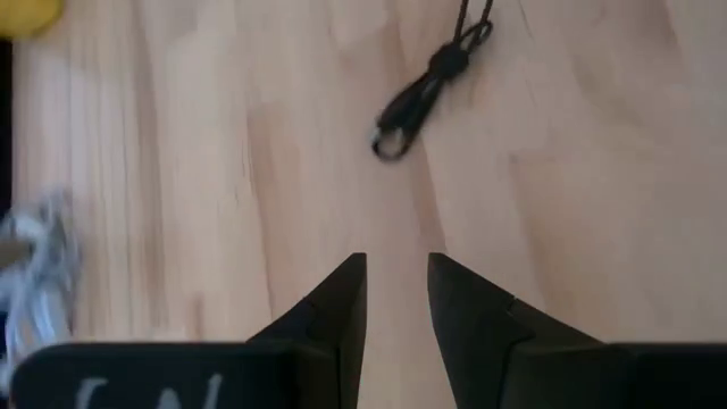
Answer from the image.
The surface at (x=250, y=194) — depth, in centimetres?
29.9 centimetres.

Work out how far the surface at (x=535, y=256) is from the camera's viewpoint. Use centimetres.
21.0 centimetres.

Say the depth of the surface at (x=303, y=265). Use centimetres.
27.1 centimetres.

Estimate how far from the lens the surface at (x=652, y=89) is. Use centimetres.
19.5 centimetres.

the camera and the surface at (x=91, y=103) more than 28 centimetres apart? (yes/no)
Yes.

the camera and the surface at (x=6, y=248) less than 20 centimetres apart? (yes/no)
No.

